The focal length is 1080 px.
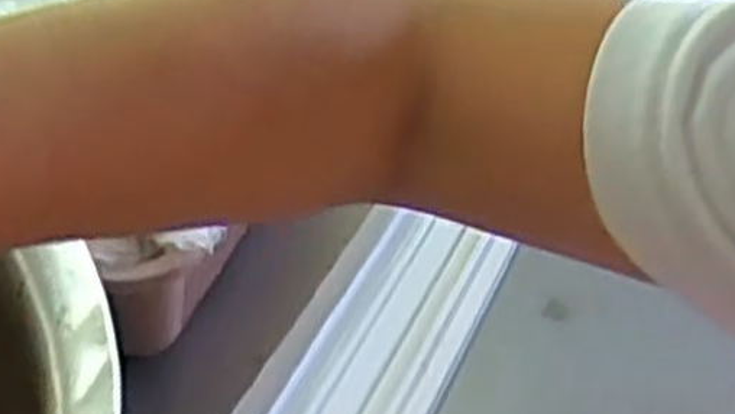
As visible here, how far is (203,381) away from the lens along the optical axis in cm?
60.9

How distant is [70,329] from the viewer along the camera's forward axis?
0.42 meters

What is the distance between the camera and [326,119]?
287mm

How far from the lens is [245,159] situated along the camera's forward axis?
28.2 centimetres

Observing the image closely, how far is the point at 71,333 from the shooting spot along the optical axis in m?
0.42

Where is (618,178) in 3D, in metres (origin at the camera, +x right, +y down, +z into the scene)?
(0.062, -0.007, 0.265)

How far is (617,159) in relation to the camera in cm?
26.5

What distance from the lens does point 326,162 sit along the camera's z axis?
0.965 ft

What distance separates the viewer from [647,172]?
26.3 cm

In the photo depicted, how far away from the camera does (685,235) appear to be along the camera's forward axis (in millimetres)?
264
